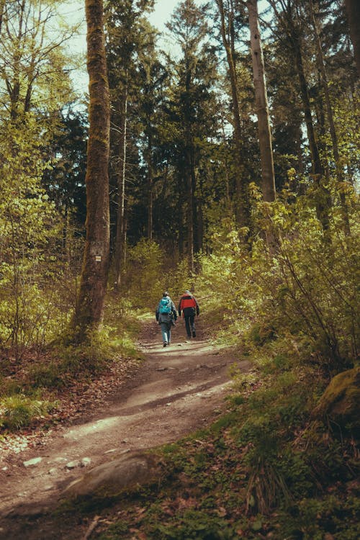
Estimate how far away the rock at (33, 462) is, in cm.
478.9
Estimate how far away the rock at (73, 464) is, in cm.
466.8
